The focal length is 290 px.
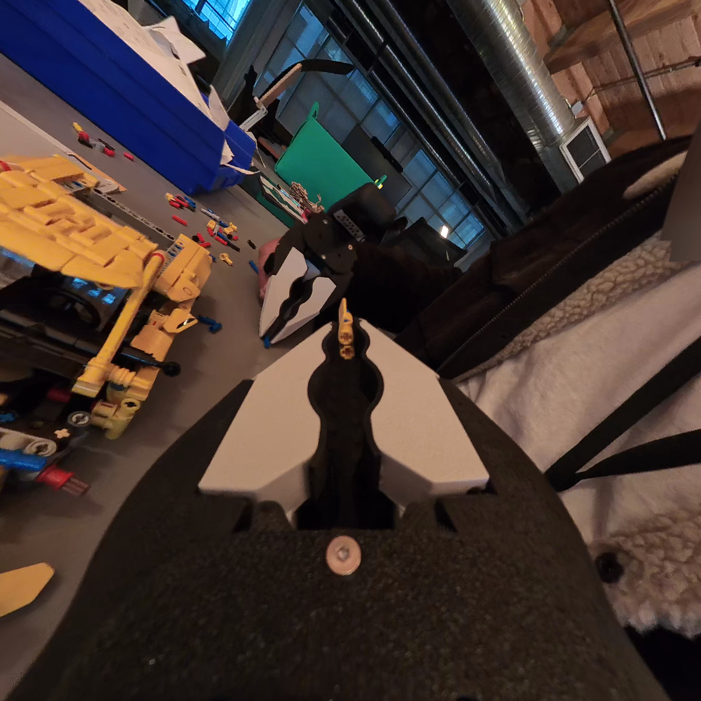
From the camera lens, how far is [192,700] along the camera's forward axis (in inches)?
1.43

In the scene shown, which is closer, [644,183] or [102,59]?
[644,183]

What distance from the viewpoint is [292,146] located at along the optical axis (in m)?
1.23

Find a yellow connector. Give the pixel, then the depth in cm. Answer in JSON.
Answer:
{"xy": [345, 326], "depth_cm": 13.0}

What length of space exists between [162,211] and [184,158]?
4.40 inches

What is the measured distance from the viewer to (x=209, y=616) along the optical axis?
0.04 metres

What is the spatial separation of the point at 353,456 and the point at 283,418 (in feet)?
0.54

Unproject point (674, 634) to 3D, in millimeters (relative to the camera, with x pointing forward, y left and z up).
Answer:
(133, -147, -129)

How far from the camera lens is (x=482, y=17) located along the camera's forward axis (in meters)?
2.59

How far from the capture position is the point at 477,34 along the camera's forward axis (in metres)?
2.73

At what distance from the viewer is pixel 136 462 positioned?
146mm

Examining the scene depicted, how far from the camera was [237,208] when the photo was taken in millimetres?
550

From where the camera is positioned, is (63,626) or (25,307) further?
(25,307)

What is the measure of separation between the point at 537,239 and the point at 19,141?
0.51 meters

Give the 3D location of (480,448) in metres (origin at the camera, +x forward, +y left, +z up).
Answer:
(0.073, -0.032, -0.024)

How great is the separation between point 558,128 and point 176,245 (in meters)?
4.19

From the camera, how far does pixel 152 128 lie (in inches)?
14.82

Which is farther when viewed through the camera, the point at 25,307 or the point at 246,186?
the point at 246,186
